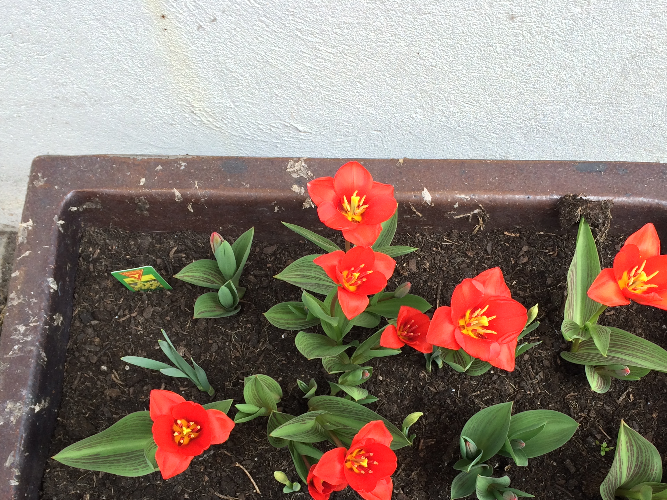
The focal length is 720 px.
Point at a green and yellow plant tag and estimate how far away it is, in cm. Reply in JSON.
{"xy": [141, 279], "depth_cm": 60.4}
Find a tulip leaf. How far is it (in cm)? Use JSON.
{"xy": [626, 354], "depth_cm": 56.9}
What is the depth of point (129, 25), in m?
0.606
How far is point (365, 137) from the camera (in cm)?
73.8
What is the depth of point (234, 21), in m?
0.603
